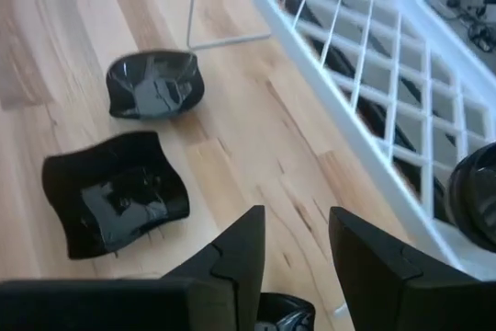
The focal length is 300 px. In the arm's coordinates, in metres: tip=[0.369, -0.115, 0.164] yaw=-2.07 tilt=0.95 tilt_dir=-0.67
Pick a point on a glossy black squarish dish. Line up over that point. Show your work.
Glossy black squarish dish: pixel (113, 184)
Going straight down, the gripper lands at: (233, 294)
Error right in the image ~ -0.111 m
Error up in the image ~ 0.081 m
Image right, in the arm's axes = (cos(yaw), sin(yaw)) = (cos(-2.07), sin(-2.07)) = (-0.479, -0.878)
Image up, in the arm's axes = (-sin(yaw), cos(yaw)) = (0.878, -0.479)
Move = error right * image right + error up * image up = -0.111 * (-0.479, -0.878) + 0.081 * (0.878, -0.479) = (0.124, 0.059) m
Goal = tip + move = (0.369, -0.115) + (0.124, 0.059) = (0.493, -0.056) m
Length of the move = sqrt(0.124**2 + 0.059**2) = 0.137 m
Lined up to begin with (within 0.02 m)? 0.137 >= 0.02, so no
